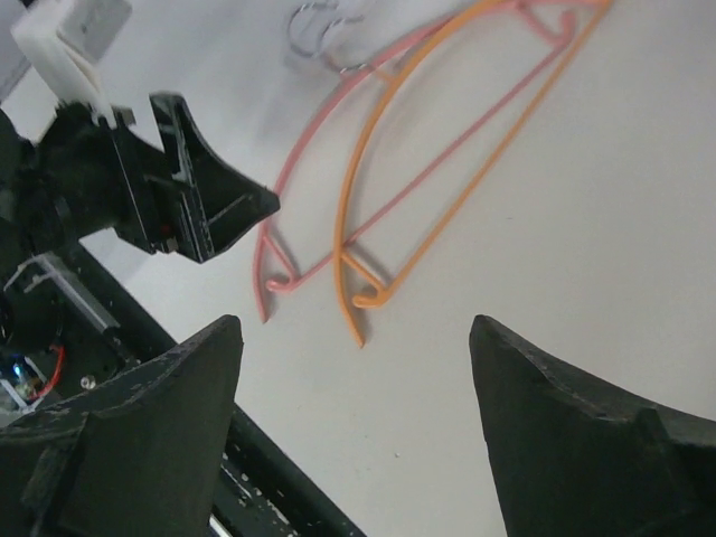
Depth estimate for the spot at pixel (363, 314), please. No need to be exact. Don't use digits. four hundred thirty-four millimetres
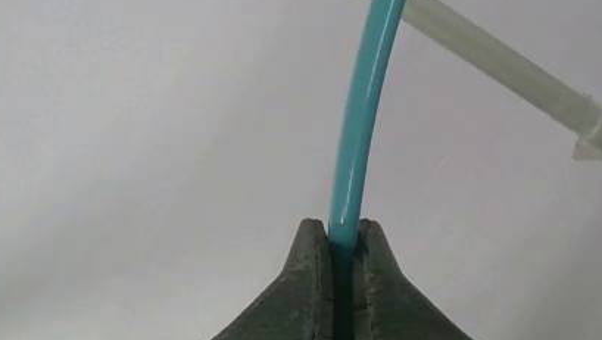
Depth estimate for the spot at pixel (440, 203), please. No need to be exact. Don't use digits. seven hundred fifty-five millimetres
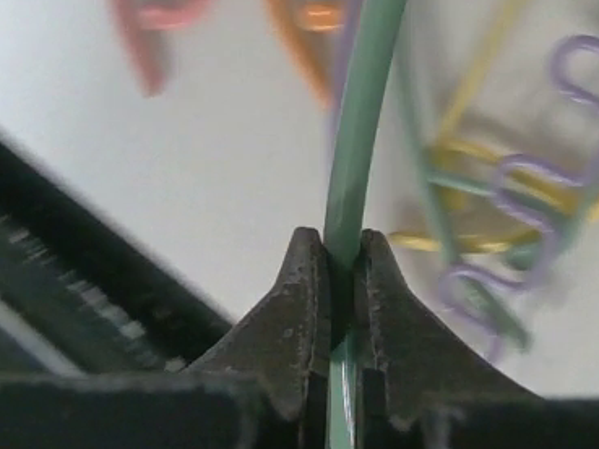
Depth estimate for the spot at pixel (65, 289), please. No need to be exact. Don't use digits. three hundred eighty-seven millimetres
